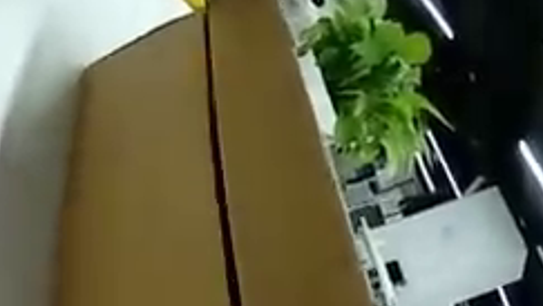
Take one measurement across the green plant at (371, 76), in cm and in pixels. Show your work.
Actual size: about 19.4 cm
Opposite edges: (329, 90), (429, 57)
Size in the image = sqrt((429 - 329)^2 + (90 - 57)^2) = 105 px
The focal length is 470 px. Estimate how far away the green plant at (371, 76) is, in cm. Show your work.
Distance = focal length * actual size / size in the image = 470 * 19.4 / 105 = 86.8 cm
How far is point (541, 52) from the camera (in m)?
3.377
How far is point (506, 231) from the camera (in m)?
5.206
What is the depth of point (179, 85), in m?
0.219
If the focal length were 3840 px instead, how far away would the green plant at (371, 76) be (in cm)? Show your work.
Distance = focal length * actual size / size in the image = 3840 * 19.4 / 105 = 709.5 cm
